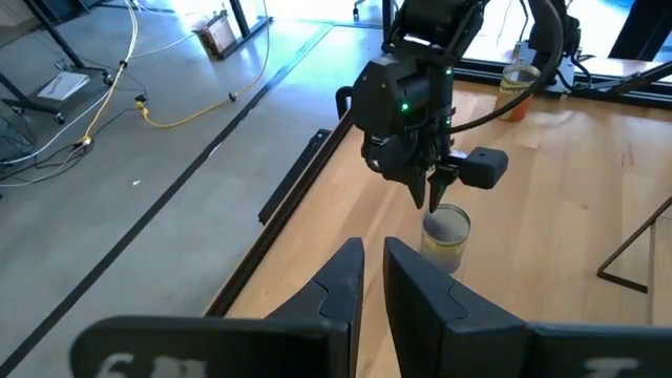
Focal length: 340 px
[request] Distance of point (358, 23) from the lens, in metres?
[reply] 2.949 m
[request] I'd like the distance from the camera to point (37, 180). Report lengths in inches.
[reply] 85.0 in
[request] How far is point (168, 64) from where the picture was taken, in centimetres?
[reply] 290.9 cm
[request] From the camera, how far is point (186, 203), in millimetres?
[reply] 1851 mm
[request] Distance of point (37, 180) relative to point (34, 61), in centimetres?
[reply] 177.3 cm
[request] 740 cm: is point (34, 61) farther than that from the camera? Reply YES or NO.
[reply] NO
